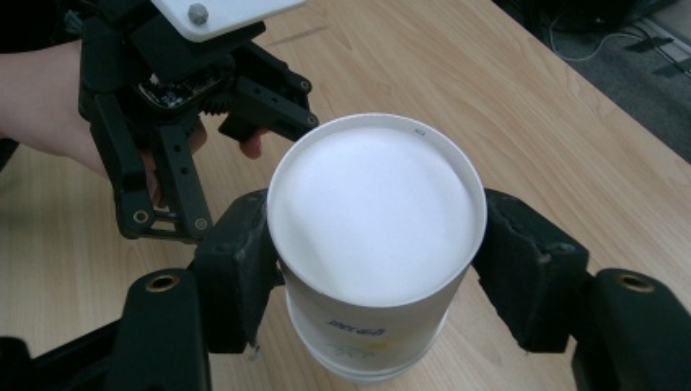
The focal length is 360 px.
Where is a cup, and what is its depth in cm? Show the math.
Pixel: (377, 207)
Edges: (268, 198), (458, 284)
Size in the image = sqrt((458 - 268)^2 + (284 - 198)^2) = 209 px
Physical size: about 4.9 cm
Distance from the camera = focal length * physical size / size in the image = 360 * 4.9 / 209 = 8.4 cm
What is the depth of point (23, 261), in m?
0.299
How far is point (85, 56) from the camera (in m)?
0.134
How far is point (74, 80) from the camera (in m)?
0.168
